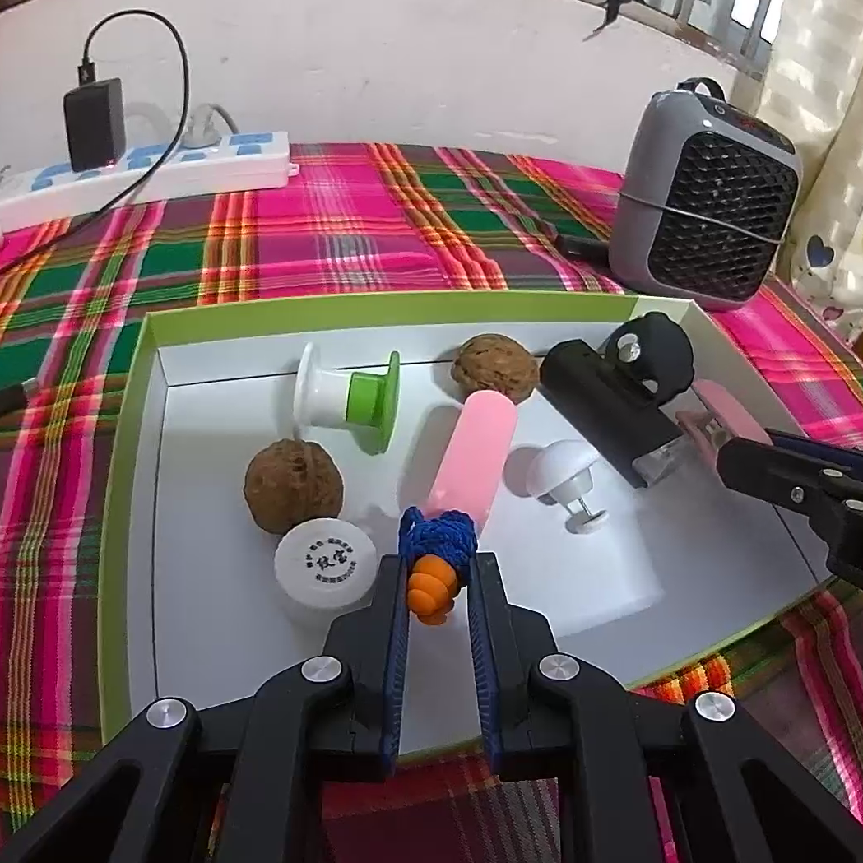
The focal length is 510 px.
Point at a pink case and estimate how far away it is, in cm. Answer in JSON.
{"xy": [475, 458], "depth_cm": 14.6}
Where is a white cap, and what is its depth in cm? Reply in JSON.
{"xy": [323, 559], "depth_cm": 12.1}
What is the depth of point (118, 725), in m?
0.074
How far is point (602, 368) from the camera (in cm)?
19.1
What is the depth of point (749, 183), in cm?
21.9
